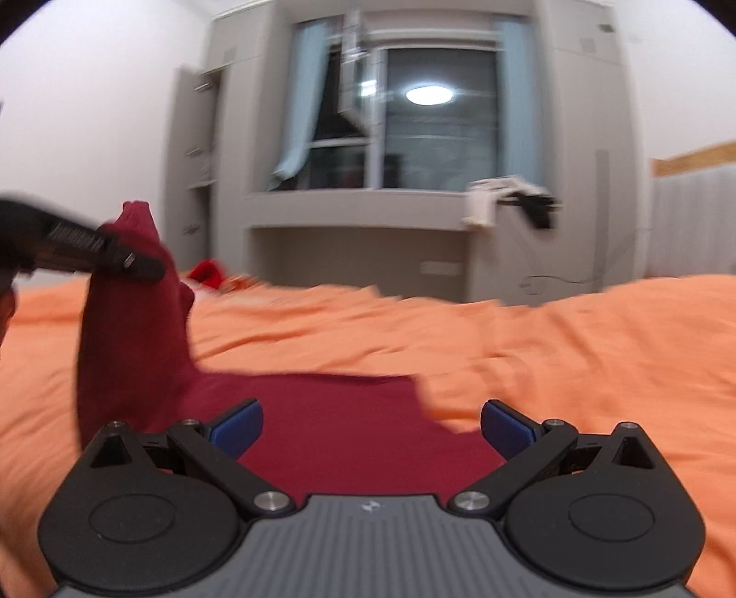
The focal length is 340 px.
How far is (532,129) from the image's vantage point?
5.799ft

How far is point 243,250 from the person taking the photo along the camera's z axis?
1.944m

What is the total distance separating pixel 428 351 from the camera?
0.494m

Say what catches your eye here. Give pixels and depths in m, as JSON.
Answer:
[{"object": "dark red knit garment", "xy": [331, 414], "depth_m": 0.308}, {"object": "orange bedsheet", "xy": [575, 350], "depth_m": 0.382}]

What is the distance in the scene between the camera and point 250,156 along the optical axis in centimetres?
181.1

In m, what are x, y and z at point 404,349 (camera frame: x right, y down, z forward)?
(0.049, 0.044, 0.519)

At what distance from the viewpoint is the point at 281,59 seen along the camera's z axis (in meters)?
1.823

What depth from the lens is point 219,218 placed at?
1.928 metres

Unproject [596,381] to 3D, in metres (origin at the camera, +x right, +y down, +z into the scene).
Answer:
(0.245, 0.066, 0.312)

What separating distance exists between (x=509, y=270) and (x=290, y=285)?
1.522 meters

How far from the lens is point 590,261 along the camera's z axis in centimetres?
150.7

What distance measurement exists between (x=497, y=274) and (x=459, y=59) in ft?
6.084

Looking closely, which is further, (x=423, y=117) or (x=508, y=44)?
(x=423, y=117)

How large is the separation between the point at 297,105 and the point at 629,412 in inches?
98.10

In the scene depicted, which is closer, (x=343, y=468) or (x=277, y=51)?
(x=343, y=468)

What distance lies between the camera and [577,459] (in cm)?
7.4

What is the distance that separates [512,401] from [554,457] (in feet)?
0.886

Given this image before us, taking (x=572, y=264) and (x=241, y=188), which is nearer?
(x=572, y=264)
